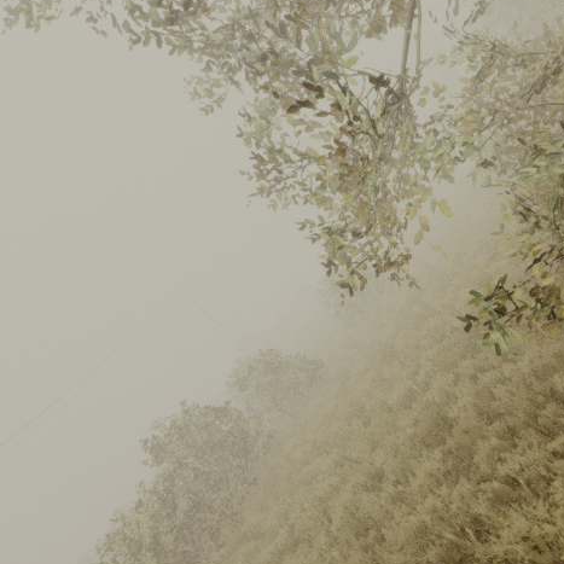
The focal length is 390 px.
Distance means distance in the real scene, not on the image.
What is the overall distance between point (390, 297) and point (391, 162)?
1199 cm

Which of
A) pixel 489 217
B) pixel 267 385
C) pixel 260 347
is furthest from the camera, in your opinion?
pixel 260 347

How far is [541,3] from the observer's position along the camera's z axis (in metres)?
13.7

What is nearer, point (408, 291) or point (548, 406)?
point (548, 406)

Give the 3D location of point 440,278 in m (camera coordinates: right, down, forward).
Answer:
(5.18, -0.09, 12.16)

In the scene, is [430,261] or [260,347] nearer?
[430,261]

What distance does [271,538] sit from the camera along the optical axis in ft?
24.2

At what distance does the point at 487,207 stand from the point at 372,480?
36.9 ft

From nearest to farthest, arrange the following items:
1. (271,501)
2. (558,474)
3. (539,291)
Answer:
(539,291), (558,474), (271,501)

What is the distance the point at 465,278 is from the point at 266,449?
28.2 feet

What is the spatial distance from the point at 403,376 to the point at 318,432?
10.4 ft

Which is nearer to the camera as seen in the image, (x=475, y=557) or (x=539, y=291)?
(x=539, y=291)

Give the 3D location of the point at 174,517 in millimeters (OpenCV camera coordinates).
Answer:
(-2774, 6202, 10005)

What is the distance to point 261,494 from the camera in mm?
10180

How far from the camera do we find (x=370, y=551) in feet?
17.1

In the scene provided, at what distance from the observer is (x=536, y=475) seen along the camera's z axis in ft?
13.0

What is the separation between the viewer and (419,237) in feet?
13.2

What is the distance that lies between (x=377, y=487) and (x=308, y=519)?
4.88 feet

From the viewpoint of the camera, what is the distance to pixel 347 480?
709 centimetres

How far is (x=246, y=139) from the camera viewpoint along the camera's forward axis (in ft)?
15.7

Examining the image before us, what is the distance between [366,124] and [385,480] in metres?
5.36

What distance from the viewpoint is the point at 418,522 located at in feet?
14.4
